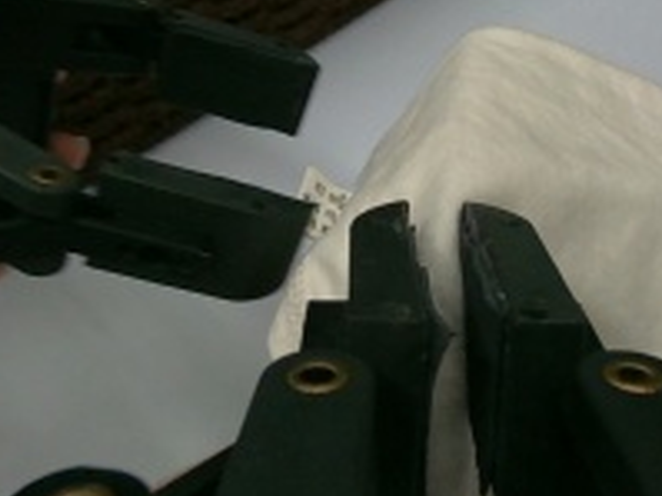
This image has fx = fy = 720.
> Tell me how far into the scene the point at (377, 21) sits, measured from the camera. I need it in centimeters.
approx. 37.0cm
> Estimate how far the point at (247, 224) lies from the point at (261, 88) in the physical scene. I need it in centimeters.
approx. 6.3cm
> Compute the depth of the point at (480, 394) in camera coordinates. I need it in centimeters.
approx. 8.5cm
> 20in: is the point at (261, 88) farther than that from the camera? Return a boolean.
false
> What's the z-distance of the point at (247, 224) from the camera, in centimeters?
approx. 13.5cm
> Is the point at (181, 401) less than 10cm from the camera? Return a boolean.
false
